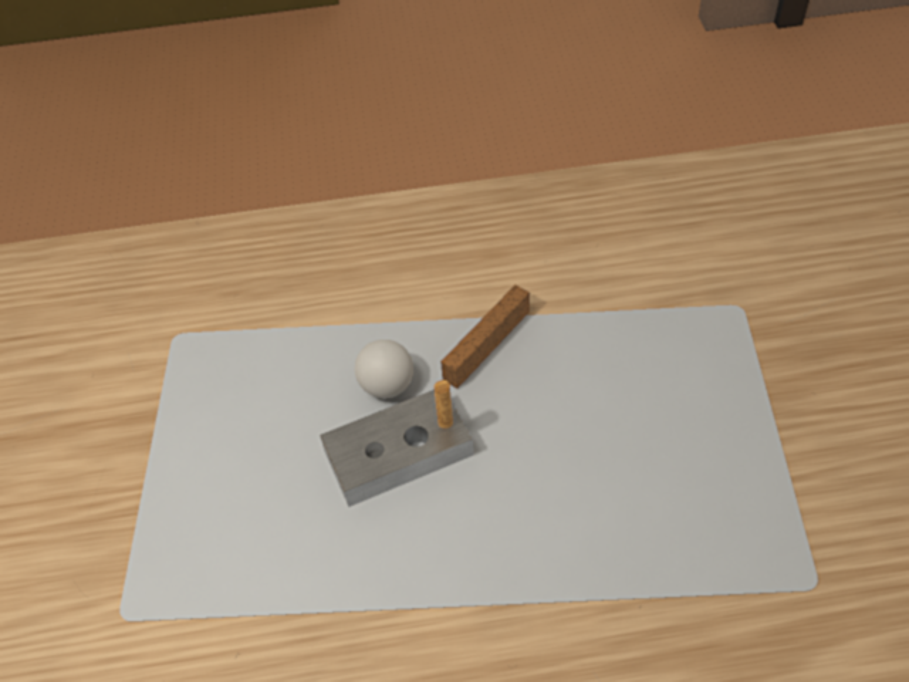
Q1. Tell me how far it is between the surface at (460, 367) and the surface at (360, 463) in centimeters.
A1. 9.7 cm

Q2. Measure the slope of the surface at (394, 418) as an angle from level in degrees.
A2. 0°

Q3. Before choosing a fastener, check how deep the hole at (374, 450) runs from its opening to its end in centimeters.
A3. 0.9 cm

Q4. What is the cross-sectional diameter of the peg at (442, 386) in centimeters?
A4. 1.0 cm

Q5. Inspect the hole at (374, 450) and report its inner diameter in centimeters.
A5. 1.2 cm

